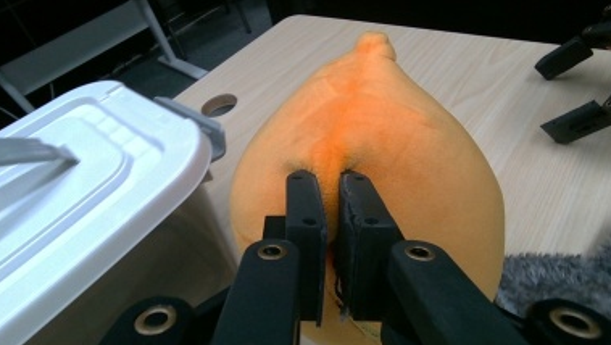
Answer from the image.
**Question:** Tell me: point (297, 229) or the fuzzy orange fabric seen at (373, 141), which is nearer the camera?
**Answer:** point (297, 229)

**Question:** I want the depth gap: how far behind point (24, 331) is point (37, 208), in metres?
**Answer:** 0.038

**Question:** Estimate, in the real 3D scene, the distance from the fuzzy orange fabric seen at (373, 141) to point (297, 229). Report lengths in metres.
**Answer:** 0.047

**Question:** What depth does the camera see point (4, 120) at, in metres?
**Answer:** 1.689

